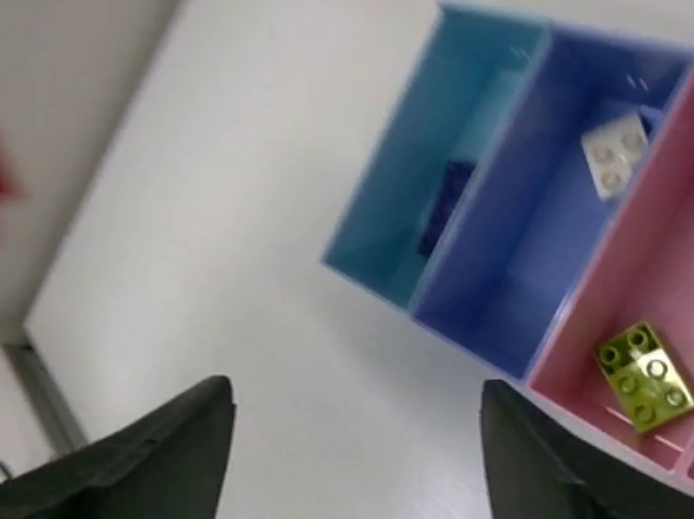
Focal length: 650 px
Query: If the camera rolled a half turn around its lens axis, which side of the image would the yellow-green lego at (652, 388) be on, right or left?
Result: left
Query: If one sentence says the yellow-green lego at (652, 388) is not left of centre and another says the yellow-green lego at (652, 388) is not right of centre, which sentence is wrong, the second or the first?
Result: the second
